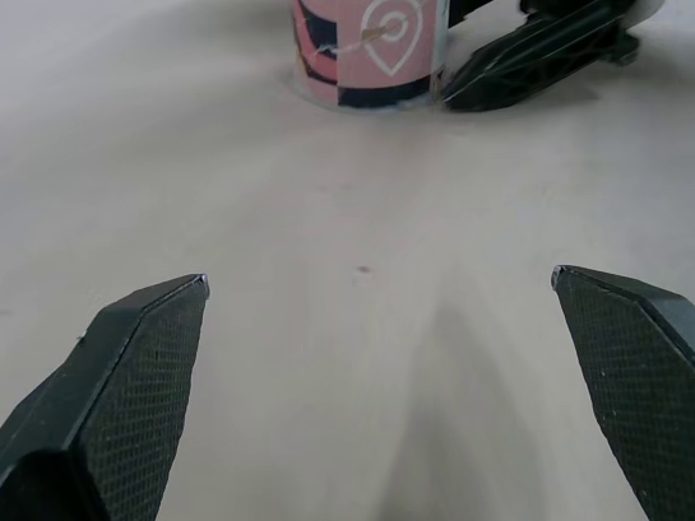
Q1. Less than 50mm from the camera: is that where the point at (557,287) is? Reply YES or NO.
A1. NO

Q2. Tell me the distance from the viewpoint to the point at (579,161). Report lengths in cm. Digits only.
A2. 19.9

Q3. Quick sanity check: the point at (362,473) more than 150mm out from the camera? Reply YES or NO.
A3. NO

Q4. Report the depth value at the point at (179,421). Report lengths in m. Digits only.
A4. 0.086

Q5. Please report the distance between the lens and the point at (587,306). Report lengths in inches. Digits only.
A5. 3.6

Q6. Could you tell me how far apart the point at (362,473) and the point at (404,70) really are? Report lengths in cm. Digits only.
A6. 16.4

